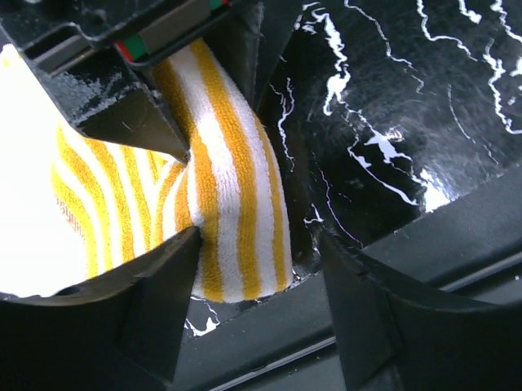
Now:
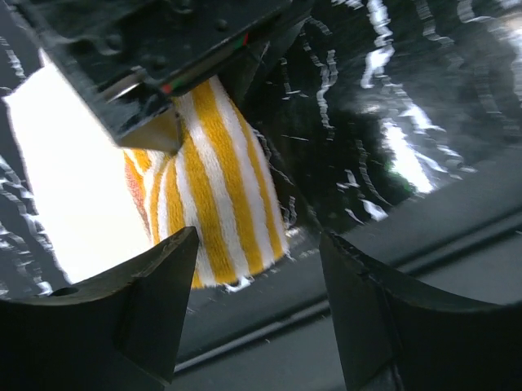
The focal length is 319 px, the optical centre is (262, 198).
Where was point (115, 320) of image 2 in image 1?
on the gripper
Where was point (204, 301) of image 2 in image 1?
hidden
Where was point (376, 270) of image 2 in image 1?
on the gripper
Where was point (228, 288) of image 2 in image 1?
[195, 332]
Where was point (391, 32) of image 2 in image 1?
[347, 57]
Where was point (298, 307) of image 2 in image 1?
[267, 356]
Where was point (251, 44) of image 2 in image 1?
moved
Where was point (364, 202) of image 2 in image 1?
hidden
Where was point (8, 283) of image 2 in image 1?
out of view
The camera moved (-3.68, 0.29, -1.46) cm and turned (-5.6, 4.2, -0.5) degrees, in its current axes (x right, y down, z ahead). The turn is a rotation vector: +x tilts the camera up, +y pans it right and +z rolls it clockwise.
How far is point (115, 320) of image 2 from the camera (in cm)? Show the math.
Match in image 1: it moves with the camera, so can't triangulate
Estimated depth ~ 6.9 cm
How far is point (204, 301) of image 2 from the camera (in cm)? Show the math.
Match in image 1: hidden, so can't triangulate
Estimated depth ~ 23.6 cm
